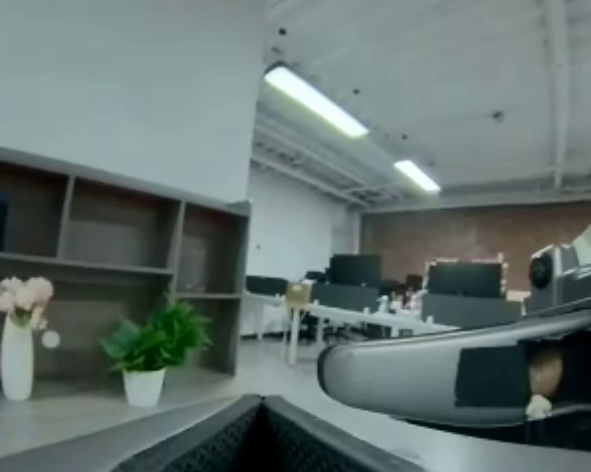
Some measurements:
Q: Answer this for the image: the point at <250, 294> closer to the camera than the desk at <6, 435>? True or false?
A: false
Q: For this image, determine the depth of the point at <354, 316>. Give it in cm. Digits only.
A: 276.4
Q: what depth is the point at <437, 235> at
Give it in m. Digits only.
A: 4.748
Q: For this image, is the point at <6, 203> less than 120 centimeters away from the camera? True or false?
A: true
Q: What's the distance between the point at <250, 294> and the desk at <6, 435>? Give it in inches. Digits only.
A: 134.6
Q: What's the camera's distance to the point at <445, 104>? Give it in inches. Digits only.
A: 108.9
